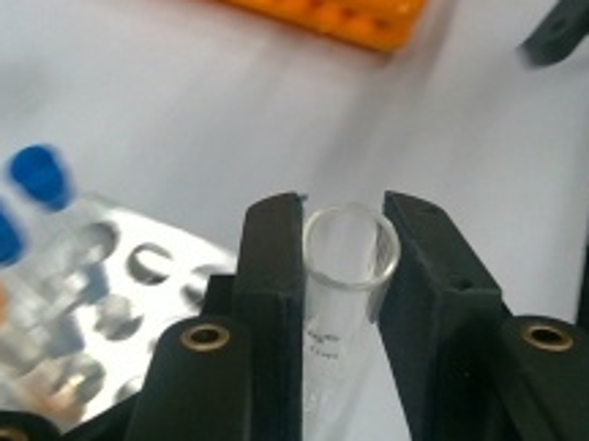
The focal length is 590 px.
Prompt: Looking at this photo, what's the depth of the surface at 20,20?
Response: I'd estimate 37.4 centimeters.

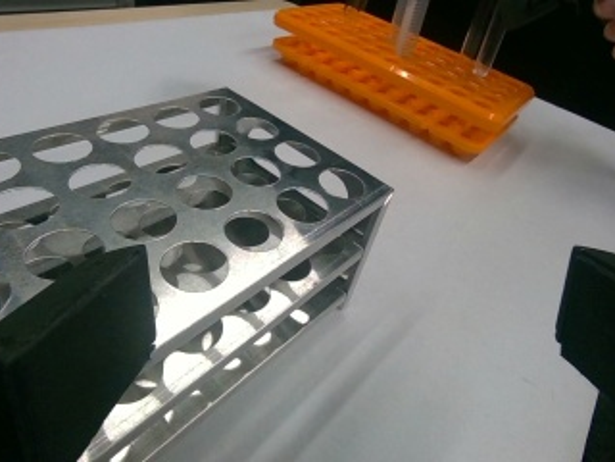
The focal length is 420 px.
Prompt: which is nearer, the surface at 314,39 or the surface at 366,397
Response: The surface at 366,397 is closer.

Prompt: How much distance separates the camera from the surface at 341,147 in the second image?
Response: 33.4 centimeters from the camera.

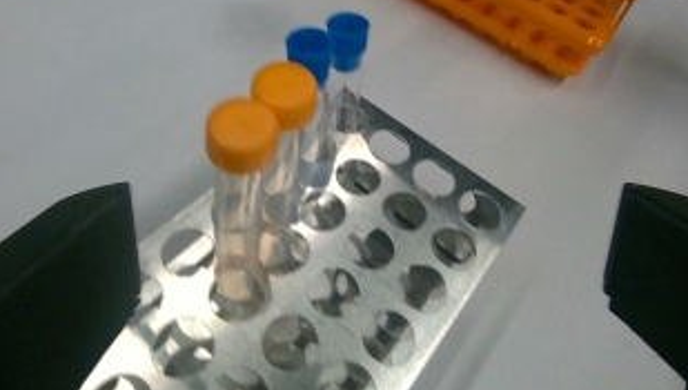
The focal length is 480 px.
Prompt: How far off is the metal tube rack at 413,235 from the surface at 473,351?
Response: It's about 9.5 centimeters.

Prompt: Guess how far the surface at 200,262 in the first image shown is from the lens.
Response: I'd estimate 22.1 centimeters.

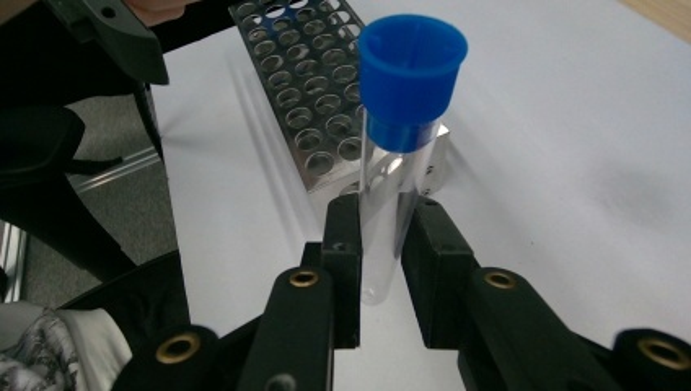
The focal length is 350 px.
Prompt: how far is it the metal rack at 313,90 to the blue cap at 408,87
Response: I get 22.9 centimeters.

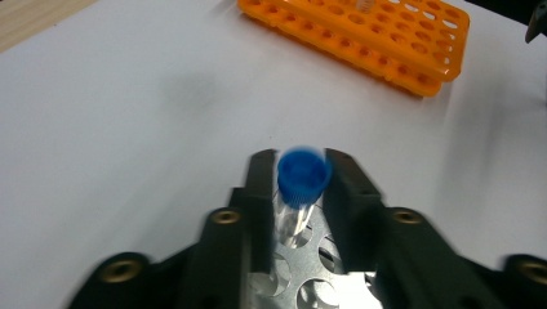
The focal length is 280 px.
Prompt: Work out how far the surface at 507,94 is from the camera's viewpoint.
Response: Roughly 32.7 centimeters.

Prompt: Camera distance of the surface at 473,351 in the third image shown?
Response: The surface at 473,351 in the third image shown sits about 25.0 centimeters away.

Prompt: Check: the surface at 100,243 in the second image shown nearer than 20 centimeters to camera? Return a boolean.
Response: true

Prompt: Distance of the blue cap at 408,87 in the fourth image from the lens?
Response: Roughly 5.0 centimeters from the viewpoint.

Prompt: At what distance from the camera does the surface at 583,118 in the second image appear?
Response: It's 50.2 centimeters away.

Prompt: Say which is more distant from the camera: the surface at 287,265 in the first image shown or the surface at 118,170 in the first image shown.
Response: The surface at 118,170 in the first image shown lies farther out.

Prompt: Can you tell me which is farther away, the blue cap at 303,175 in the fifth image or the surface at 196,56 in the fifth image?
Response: That's the surface at 196,56 in the fifth image.

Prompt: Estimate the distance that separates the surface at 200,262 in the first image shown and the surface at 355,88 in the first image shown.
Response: They're about 19.5 centimeters apart.

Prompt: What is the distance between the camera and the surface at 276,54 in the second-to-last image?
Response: 29.5 centimeters, roughly.

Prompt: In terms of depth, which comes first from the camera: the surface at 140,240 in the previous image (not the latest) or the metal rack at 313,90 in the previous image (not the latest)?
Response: The metal rack at 313,90 in the previous image (not the latest), it seems.

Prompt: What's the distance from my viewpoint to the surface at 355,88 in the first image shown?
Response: 37.2 centimeters.

